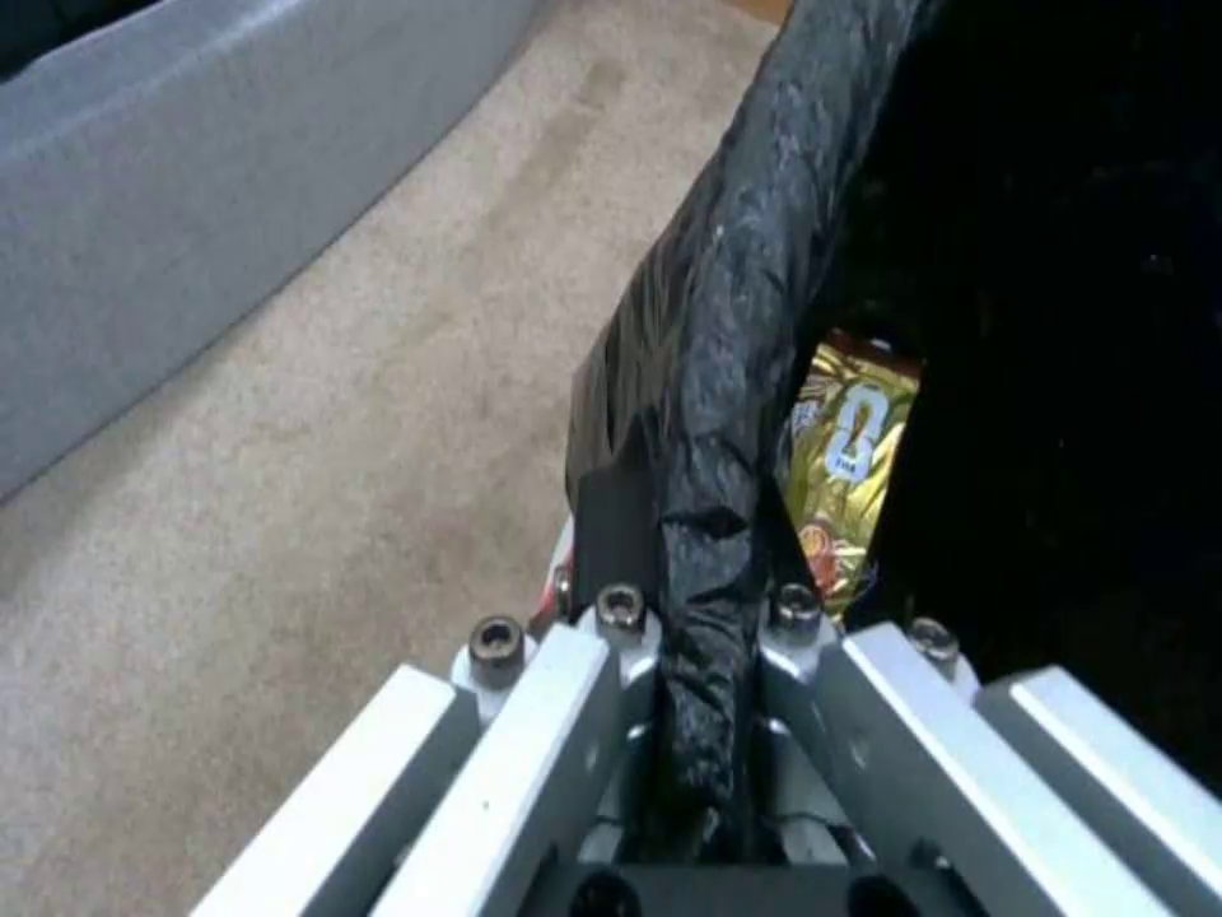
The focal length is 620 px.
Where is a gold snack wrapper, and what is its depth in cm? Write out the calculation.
Pixel: (859, 392)
Endpoints: (793, 461), (886, 489)
Span in the image = sqrt((886 - 793)^2 + (489 - 461)^2) = 97 px
Real span ≈ 4.0 cm
Depth = focal length * real span / span in the image = 620 * 4.0 / 97 = 25.6 cm
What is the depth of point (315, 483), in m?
0.472
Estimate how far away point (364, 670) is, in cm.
41.7
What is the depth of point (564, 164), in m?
0.675
